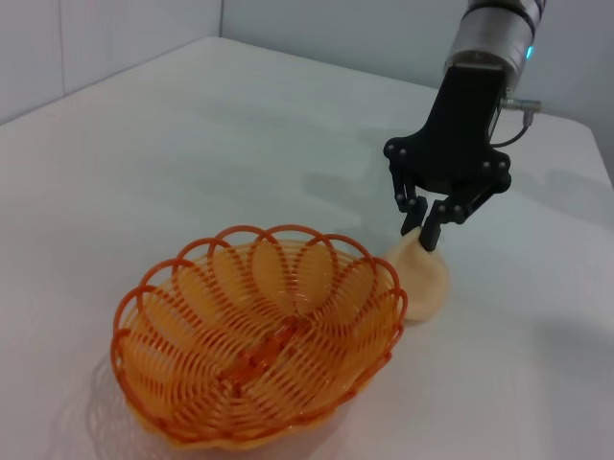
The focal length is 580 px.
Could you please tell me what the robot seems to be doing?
Grasping or placing a pale object.
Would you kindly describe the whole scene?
An orange woven basket with a looped, scalloped rim sits on a pale surface. Beside it, a robot arm with a black gripper reaches down to a smooth, cream-coloured object partly hidden behind the basket's rim.
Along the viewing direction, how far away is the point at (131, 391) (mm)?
Estimated at 261 mm.
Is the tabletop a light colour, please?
Yes, the tabletop is white or very pale.
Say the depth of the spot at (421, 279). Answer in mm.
Approximately 417 mm.
